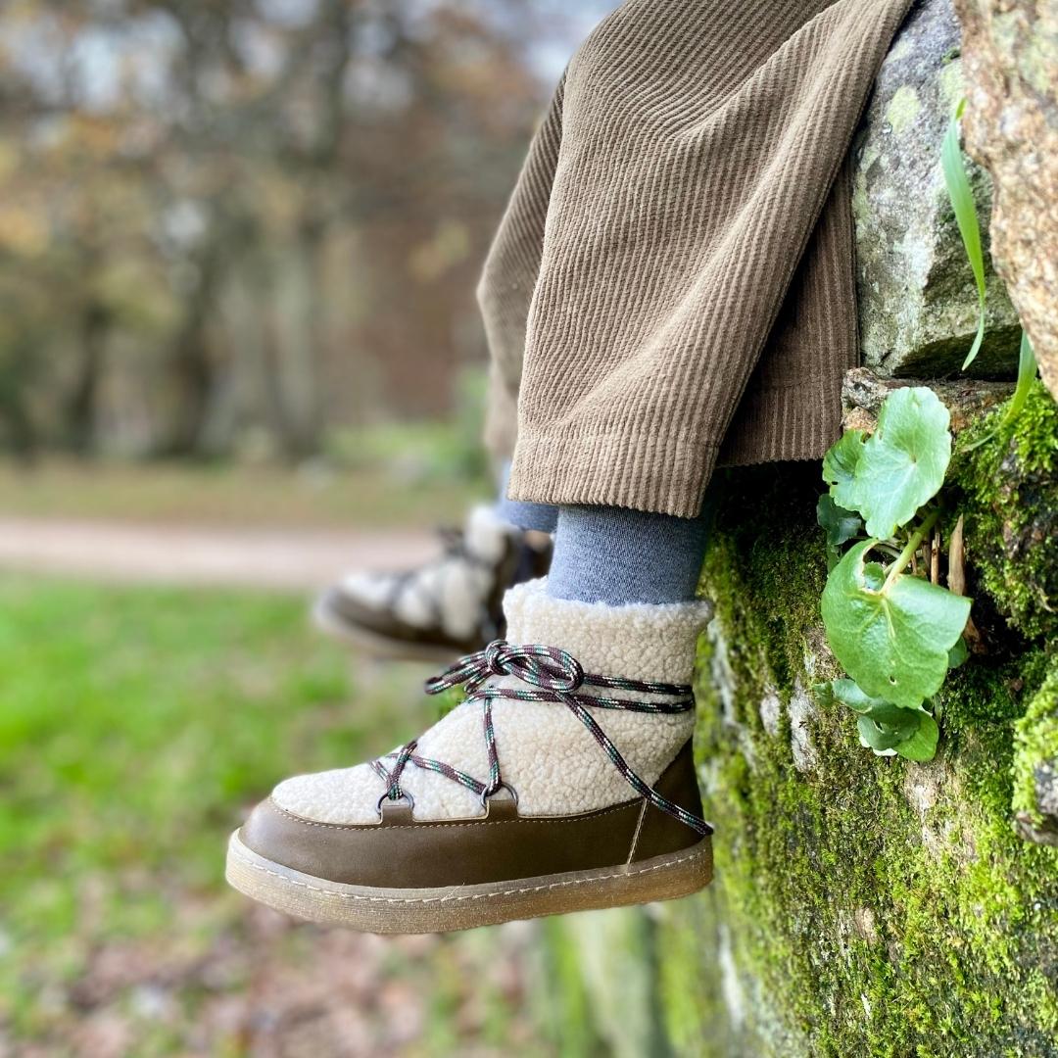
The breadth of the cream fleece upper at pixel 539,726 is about 99 mm.
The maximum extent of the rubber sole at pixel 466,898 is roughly 203 mm.
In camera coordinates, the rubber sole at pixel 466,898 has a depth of 677 mm.
